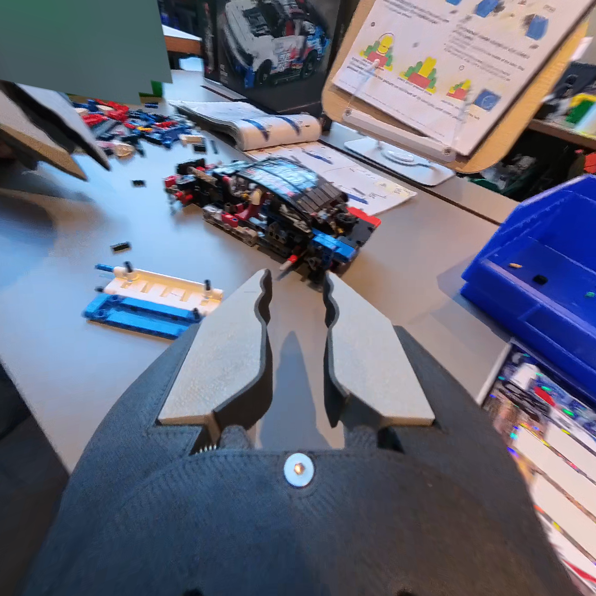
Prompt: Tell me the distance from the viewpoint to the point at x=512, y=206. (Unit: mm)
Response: 508mm.

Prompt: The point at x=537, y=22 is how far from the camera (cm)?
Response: 35.9cm.

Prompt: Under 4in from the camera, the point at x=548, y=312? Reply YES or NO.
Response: NO.

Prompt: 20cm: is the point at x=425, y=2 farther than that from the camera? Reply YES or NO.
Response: YES.

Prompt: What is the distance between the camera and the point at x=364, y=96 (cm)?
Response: 45.7cm.

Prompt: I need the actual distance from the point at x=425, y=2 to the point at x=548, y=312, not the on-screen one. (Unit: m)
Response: 0.526m.

